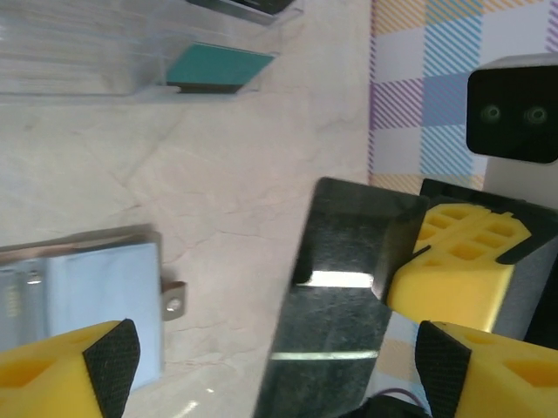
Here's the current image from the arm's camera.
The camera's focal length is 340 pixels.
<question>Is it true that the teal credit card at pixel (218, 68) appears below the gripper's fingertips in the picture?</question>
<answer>No.</answer>
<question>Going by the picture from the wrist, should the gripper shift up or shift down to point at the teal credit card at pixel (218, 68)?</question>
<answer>Up from the camera's view.</answer>
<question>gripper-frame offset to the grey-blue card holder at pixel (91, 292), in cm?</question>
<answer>You'd move 10.4 centimeters left, 5.4 centimeters down and 8.5 centimeters forward.</answer>
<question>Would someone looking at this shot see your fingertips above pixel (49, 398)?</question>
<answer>Yes.</answer>
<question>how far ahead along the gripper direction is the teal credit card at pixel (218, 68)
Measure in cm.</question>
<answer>About 18.0 centimeters, forward only.</answer>
